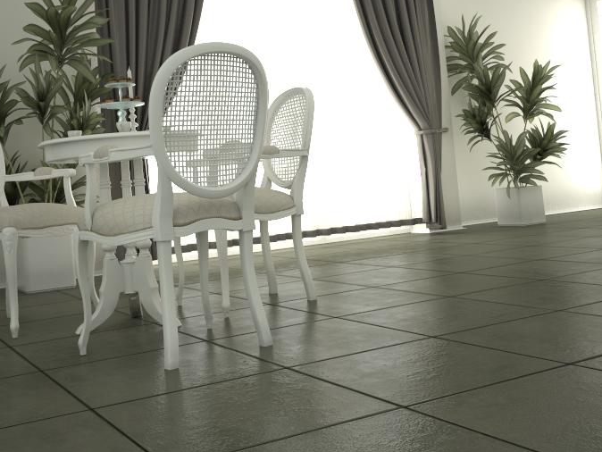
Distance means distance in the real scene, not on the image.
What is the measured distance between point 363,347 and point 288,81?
13.8ft

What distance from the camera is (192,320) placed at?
3.55 meters

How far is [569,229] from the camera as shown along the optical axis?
21.9 feet

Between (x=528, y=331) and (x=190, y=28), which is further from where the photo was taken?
(x=190, y=28)

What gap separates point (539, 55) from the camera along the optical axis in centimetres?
866

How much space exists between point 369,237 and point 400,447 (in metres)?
5.73

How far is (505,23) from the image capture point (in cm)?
841

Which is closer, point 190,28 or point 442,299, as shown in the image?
point 442,299

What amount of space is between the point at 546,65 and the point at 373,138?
6.55 ft

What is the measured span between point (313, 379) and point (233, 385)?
23cm

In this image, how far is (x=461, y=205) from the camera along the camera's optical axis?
318 inches

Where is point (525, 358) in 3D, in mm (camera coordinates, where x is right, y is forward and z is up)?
(659, 2405, -385)

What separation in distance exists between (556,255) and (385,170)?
239cm

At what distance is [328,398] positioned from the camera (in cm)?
213

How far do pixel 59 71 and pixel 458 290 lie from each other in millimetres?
3218

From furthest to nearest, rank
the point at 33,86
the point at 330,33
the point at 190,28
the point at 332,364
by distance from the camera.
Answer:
the point at 330,33 > the point at 190,28 > the point at 33,86 > the point at 332,364

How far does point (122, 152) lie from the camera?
2.61 metres

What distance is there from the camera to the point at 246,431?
1905mm

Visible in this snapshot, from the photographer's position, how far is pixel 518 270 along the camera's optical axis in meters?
4.37

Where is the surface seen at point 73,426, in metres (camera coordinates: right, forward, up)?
(-0.58, 2.05, -0.50)

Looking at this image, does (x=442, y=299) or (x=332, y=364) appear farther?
(x=442, y=299)

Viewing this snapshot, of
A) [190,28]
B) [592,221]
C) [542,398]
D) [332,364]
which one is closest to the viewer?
[542,398]

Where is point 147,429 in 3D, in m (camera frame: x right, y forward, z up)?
(-0.38, 1.98, -0.49)
